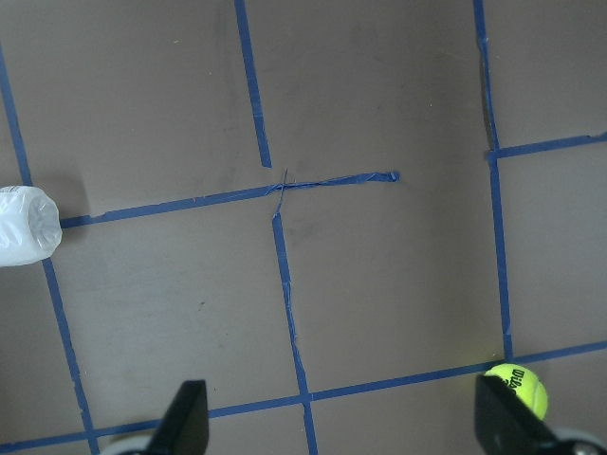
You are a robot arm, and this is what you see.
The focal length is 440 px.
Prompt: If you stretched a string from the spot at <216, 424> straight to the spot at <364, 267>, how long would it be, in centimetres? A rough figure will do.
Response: about 24 cm

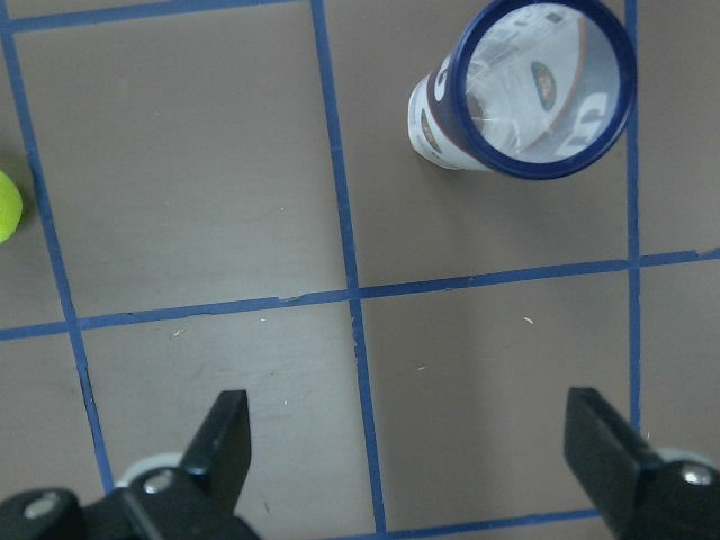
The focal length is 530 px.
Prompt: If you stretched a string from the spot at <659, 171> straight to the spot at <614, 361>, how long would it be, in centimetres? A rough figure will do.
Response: about 17 cm

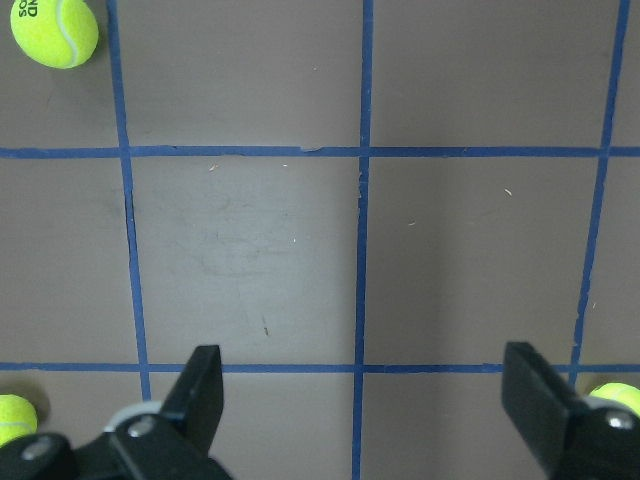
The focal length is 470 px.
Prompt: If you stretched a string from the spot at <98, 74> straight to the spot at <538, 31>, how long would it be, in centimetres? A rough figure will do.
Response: about 42 cm

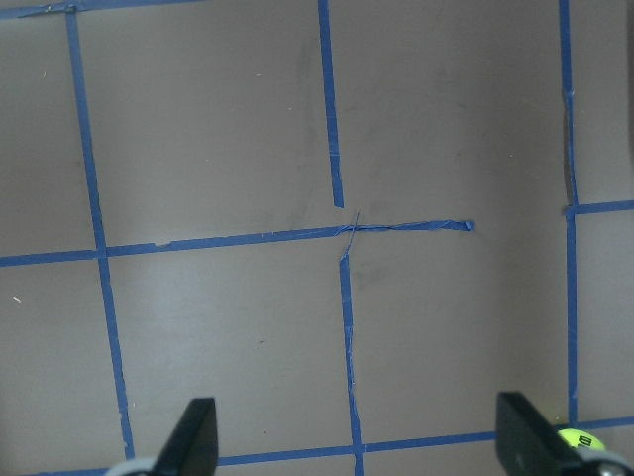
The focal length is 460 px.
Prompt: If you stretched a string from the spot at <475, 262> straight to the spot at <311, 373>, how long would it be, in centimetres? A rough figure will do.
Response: about 21 cm

